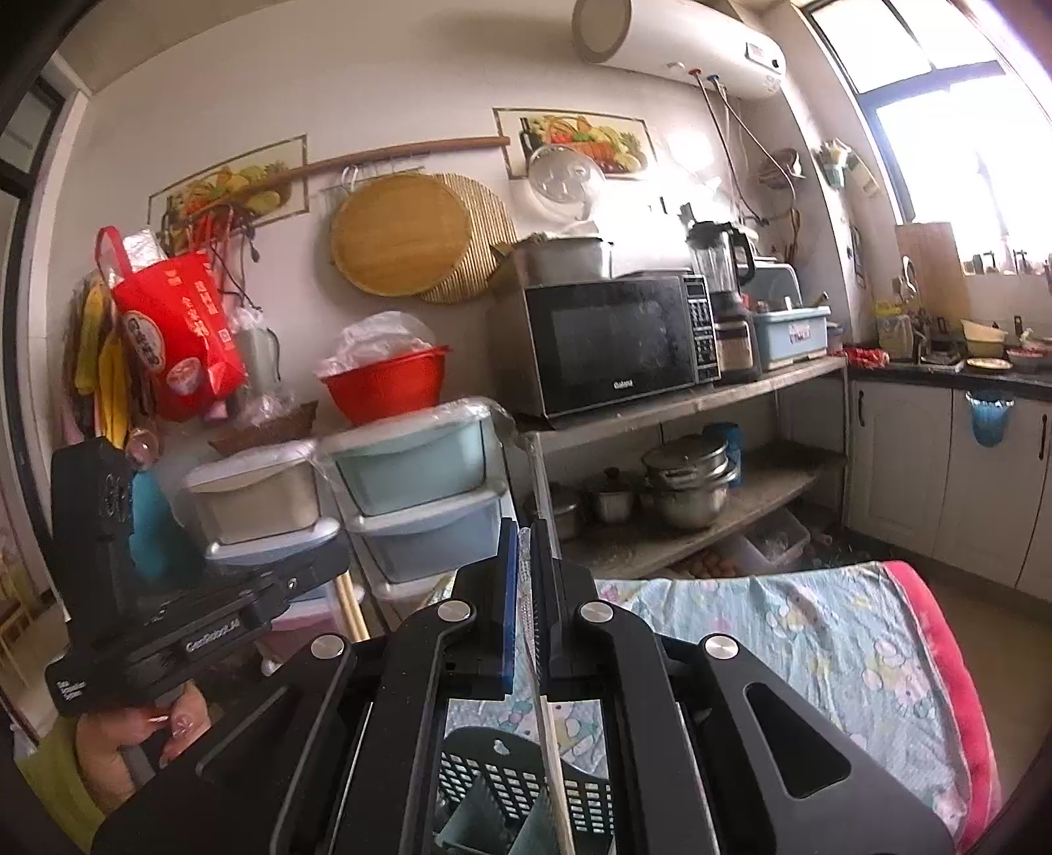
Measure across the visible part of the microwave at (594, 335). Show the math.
True size ≈ 25.3 cm
Endpoints: (585, 281), (607, 404)
Size in pixels = √((607 - 585)² + (404 - 281)²) = 125 px
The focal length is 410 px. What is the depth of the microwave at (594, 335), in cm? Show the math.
Depth = focal length × true size / size in pixels = 410 × 25.3 / 125 = 83.0 cm
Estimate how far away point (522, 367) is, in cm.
81.6
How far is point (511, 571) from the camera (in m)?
0.097
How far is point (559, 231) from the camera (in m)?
1.093
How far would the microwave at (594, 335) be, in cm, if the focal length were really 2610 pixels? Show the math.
Depth = focal length × true size / size in pixels = 2610 × 25.3 / 125 = 528.3 cm
